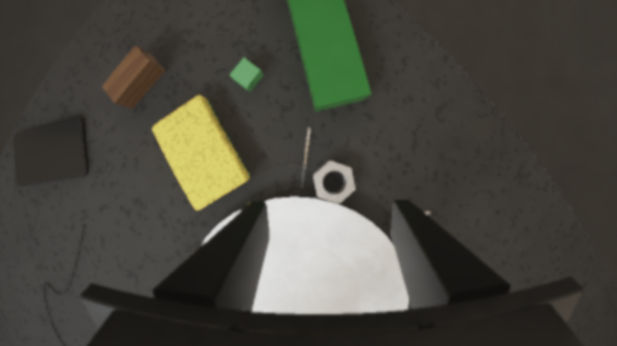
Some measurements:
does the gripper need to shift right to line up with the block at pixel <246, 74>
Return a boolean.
false

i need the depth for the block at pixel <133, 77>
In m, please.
about 0.273 metres

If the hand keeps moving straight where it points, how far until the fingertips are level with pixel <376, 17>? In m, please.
about 0.265 metres

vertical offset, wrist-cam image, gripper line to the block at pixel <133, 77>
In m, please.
0.052 metres up

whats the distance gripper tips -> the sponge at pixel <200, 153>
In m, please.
about 0.224 metres

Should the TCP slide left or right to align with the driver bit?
left

